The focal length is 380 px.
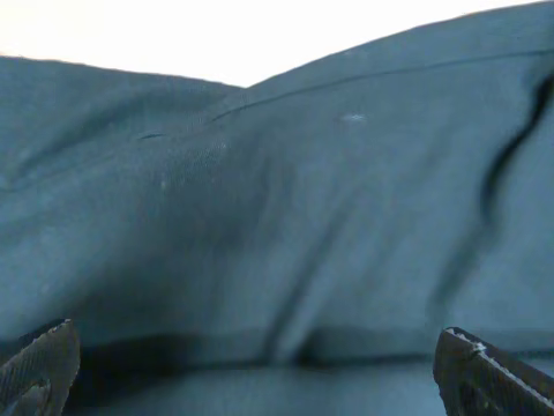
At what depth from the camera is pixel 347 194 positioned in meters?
0.186

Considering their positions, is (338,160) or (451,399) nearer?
(451,399)

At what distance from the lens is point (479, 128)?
0.198 meters

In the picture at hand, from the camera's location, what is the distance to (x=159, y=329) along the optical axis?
0.168m

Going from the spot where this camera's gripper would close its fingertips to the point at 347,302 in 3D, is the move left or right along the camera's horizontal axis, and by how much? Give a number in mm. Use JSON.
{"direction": "right", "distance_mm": 39}

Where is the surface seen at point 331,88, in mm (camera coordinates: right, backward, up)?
(28, -192, 61)

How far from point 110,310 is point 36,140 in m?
0.088

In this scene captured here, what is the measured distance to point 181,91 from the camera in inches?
7.20

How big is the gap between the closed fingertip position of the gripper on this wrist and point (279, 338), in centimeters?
8.3

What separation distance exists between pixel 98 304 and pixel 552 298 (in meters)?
0.219

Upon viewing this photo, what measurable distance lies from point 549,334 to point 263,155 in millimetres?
166

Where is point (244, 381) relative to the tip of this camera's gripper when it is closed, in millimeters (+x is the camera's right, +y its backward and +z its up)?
(-10, -73, -45)

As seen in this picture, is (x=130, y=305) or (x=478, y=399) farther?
(x=130, y=305)

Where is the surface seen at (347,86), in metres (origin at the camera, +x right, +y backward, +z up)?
(0.036, -0.193, 0.062)

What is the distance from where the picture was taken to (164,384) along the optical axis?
0.165m

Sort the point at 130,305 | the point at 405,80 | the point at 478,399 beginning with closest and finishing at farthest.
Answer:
the point at 478,399
the point at 130,305
the point at 405,80

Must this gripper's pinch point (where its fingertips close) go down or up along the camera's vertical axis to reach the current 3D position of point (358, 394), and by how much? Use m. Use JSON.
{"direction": "down", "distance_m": 0.052}

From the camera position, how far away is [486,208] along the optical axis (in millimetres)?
193

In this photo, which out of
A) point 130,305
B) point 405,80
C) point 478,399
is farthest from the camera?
point 405,80

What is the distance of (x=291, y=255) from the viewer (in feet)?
0.587

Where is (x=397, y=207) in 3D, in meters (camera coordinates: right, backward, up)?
(0.059, -0.188, 0.000)

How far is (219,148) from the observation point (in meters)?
0.181

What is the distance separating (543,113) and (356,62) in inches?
4.07

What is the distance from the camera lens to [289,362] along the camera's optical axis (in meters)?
0.173

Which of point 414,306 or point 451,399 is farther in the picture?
point 414,306

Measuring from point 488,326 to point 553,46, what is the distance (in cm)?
15.4
